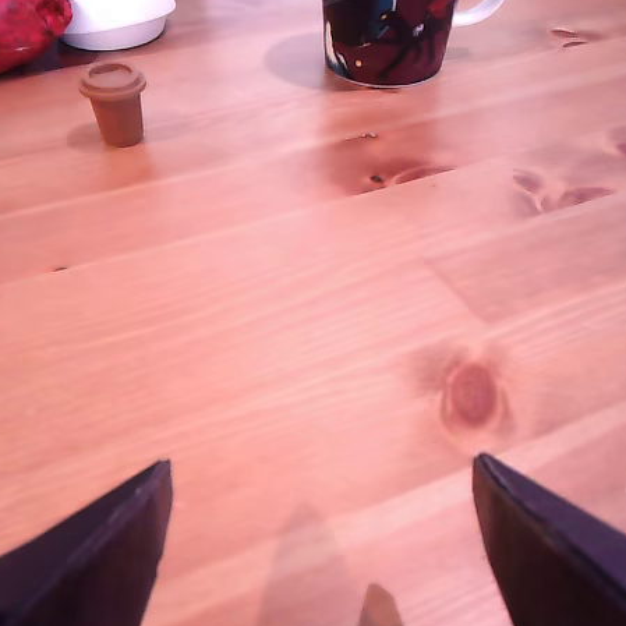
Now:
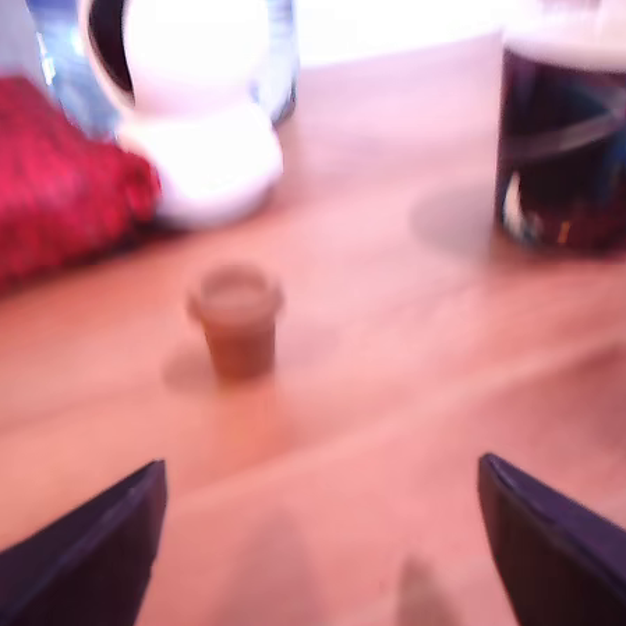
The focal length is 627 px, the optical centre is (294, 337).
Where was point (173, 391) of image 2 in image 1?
[74, 148]
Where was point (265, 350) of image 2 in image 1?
[134, 121]
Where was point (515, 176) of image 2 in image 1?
[328, 21]
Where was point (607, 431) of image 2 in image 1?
[340, 177]
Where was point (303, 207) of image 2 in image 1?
[188, 43]
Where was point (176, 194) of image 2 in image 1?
[86, 21]
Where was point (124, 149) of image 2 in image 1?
out of view
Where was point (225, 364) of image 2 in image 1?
[106, 127]
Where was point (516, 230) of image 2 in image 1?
[335, 66]
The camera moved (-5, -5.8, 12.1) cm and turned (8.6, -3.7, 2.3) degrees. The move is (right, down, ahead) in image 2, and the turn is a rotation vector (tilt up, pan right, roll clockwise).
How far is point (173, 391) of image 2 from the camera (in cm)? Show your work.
In image 1: (74, 148)
Lens distortion: small
Corrected for the turn = (74, 148) rotated by (-8.6, 3.7, -2.3) degrees = (120, 257)
Disparity in y = 257 - 391 = -134 px
Pixels from centre = 257 - 337 = -80 px
Depth = (focal length · move down - pixels from centre · move ahead) / disparity = (627 · (-5.8) - (-80) · 12.1) / (-134) = (-3636.6 - (-968)) / (-134) = -2668.6 / (-134) = 19.9 cm
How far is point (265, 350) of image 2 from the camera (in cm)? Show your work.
In image 1: (134, 121)
Lens distortion: small
Corrected for the turn = (134, 121) rotated by (-8.6, 3.7, -2.3) degrees = (175, 229)
Disparity in y = 229 - 350 = -121 px
Pixels from centre = 229 - 337 = -108 px
Depth = (focal length · move down - pixels from centre · move ahead) / disparity = (627 · (-5.8) - (-108) · 12.1) / (-121) = (-3636.6 - (-1306.8)) / (-121) = -2329.8 / (-121) = 19.3 cm
